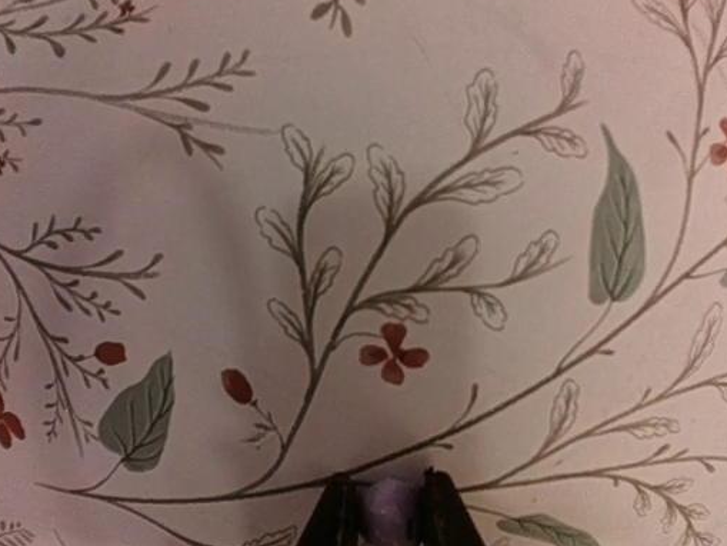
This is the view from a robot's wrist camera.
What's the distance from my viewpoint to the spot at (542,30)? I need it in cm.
Around 8.4 cm.
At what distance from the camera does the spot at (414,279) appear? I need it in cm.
Around 9.2 cm.
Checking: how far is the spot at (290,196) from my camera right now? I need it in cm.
Around 9.1 cm.
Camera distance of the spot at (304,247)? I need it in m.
Around 0.092 m.
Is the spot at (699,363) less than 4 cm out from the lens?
No.
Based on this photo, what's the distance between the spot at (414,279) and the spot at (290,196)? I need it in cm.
Around 2.8 cm.
